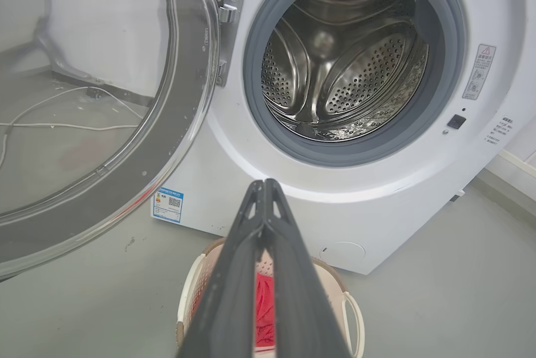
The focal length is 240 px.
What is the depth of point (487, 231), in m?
1.11
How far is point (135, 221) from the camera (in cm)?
62.6
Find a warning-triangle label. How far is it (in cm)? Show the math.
Pixel: (479, 71)
Edge pixels: (470, 99), (488, 45)
Apparent span = sqrt((488 - 470)^2 + (99 - 45)^2) = 57 px
True span: about 8.1 cm
Distance = focal length * true span / apparent span = 240 * 8.1 / 57 = 34.1 cm
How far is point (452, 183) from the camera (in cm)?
46.7
